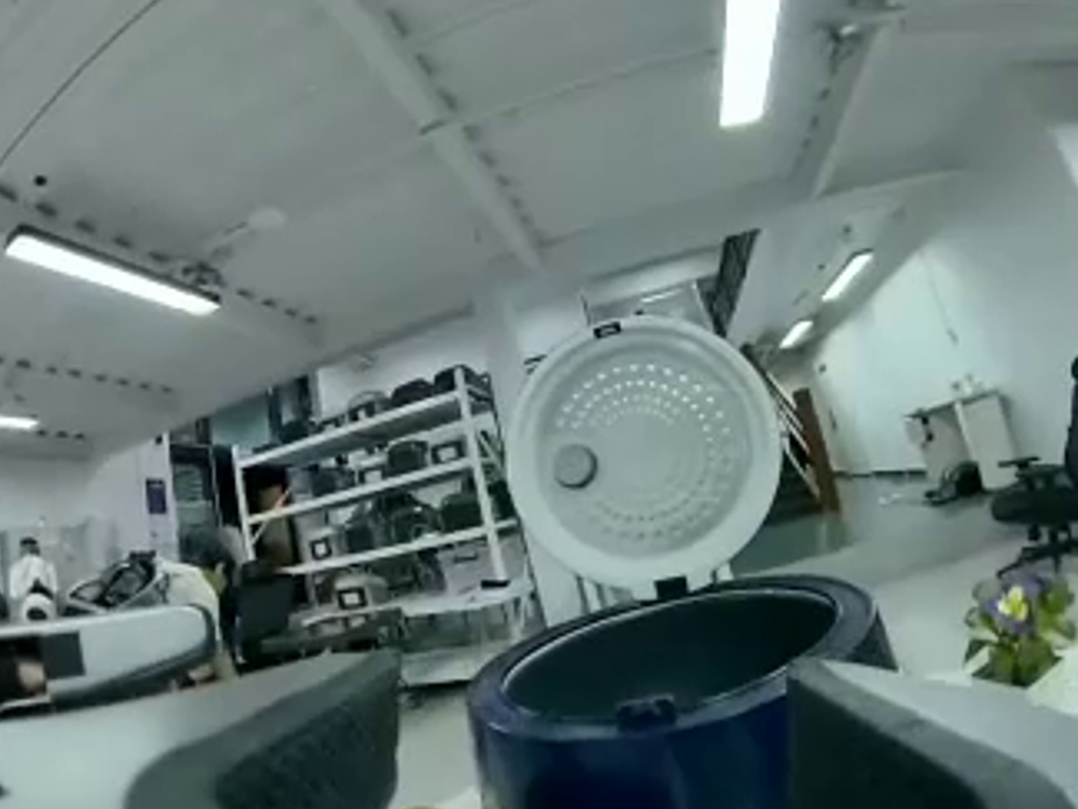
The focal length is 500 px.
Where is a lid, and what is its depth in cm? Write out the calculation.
Position in the image: (641, 439)
Edge pixels: (509, 452), (777, 452)
Size in pixels = 777 - 509 = 268 px
Real size ~ 26.1 cm
Depth = focal length * real size / size in pixels = 500 * 26.1 / 268 = 48.7 cm
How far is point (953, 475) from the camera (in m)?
3.318
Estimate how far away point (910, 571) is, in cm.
272.4
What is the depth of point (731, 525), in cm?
44.8
